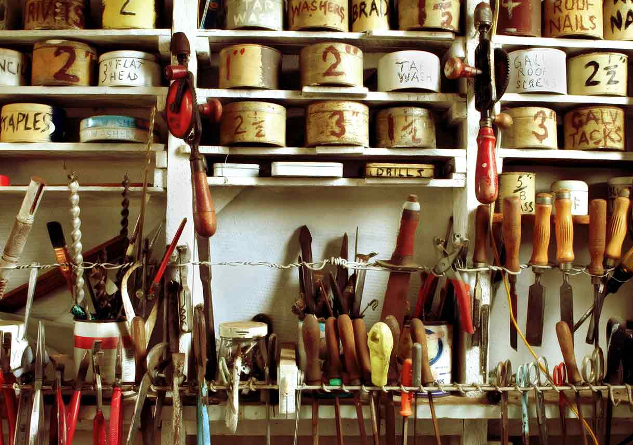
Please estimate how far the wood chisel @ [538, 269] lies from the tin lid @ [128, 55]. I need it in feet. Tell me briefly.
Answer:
Best guess: 2.4 feet.
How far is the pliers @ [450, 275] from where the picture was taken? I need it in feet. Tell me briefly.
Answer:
Looks like 4.2 feet.
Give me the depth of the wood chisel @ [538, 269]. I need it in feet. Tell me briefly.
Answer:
Estimated at 4.2 feet.
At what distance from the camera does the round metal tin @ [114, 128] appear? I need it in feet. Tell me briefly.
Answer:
4.3 feet or so.
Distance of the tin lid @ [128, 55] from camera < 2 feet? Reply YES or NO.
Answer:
NO
